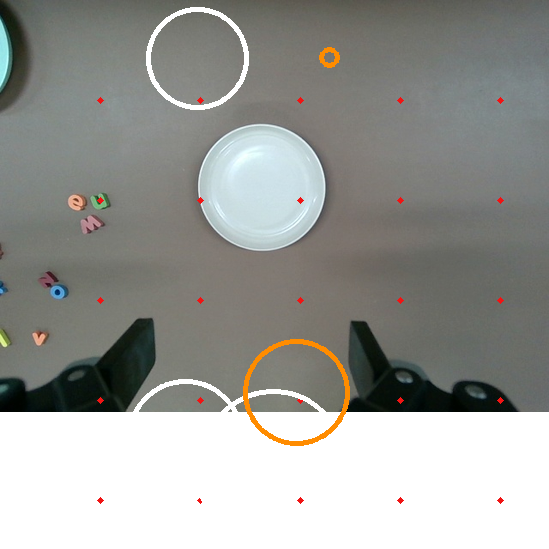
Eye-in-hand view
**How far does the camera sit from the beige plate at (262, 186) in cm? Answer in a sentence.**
The image puts the beige plate at (262, 186) at a depth of 53.8 centimeters.

